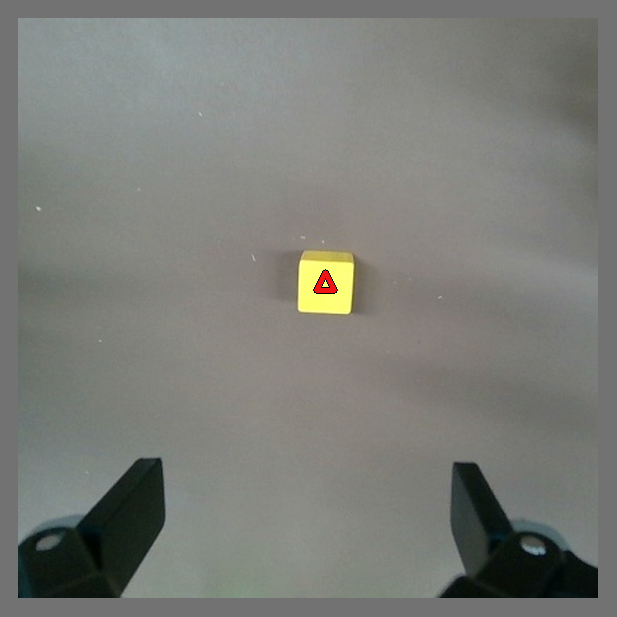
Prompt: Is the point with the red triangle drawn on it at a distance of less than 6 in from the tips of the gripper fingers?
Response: Nope.

